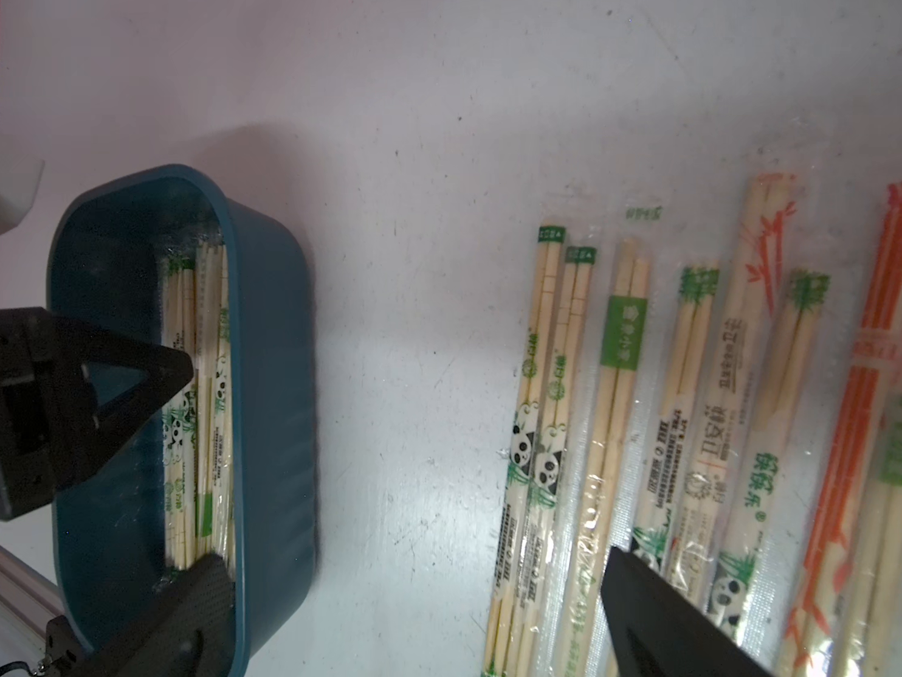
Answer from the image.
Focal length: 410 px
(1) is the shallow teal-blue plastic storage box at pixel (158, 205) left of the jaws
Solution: yes
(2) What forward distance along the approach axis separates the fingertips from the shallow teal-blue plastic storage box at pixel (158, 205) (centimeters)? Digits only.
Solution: 17.6
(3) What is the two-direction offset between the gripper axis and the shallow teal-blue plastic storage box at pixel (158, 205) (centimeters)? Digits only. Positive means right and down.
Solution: [-15.2, -5.0]
